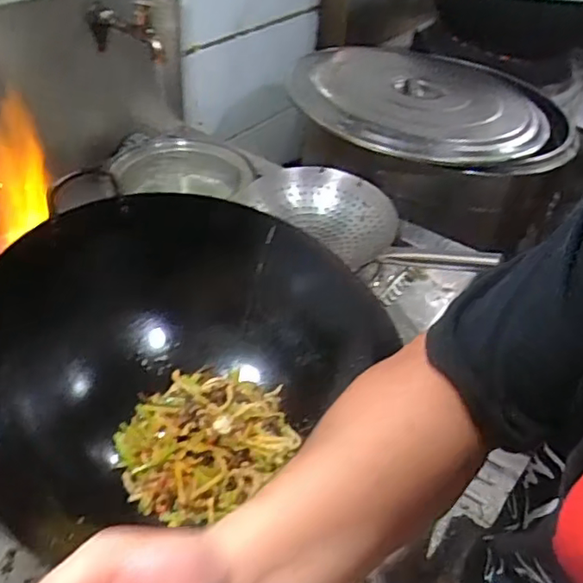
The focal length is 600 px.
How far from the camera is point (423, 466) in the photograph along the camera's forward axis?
355 millimetres

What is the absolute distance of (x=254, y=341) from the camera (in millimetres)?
814

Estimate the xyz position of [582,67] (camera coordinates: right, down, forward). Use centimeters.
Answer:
(97.2, -74.7, 202.0)

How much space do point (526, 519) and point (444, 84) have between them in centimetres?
132.1

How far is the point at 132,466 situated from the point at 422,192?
854 mm

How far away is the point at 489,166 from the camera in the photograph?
4.275 ft

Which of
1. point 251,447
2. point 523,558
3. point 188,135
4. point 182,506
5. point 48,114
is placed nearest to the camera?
point 523,558

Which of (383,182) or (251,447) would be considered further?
(383,182)

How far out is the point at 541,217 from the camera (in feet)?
4.975

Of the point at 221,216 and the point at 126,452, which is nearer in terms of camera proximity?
the point at 126,452

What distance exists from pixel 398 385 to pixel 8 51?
4.346 ft

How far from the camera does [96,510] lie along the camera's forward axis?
25.47 inches

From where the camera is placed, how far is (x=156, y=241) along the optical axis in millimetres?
790

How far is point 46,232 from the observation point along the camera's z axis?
0.706m

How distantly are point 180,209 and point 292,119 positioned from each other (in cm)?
125.7

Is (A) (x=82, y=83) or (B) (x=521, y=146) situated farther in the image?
(A) (x=82, y=83)

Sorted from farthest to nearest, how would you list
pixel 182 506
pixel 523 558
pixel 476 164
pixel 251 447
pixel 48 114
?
pixel 48 114 > pixel 476 164 > pixel 251 447 > pixel 182 506 > pixel 523 558

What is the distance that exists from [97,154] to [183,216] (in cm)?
76.1

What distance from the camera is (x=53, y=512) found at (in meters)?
0.582

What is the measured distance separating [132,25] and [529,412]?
104.5cm

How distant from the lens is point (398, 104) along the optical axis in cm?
141.2

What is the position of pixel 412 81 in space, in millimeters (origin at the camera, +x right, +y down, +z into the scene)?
(303, -525, 1512)

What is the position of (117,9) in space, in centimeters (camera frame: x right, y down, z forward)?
(-33.5, -54.4, 116.6)
